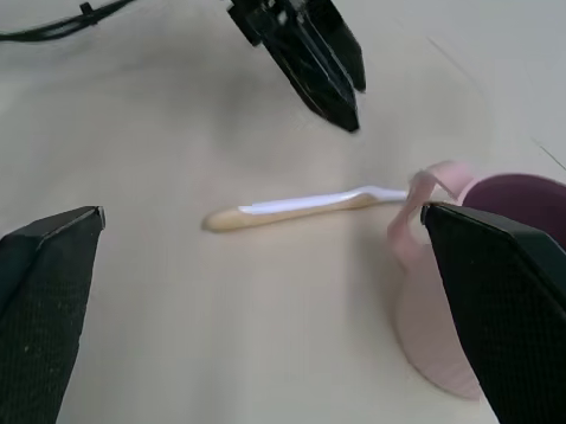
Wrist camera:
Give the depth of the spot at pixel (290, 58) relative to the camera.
10.2 inches.

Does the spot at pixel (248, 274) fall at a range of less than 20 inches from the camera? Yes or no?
Yes.

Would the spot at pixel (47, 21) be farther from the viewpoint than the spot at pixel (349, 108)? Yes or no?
Yes.

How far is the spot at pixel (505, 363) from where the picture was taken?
3.0 inches.

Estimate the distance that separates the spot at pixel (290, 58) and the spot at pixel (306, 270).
4.8 inches.

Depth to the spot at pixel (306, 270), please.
11.0 inches.

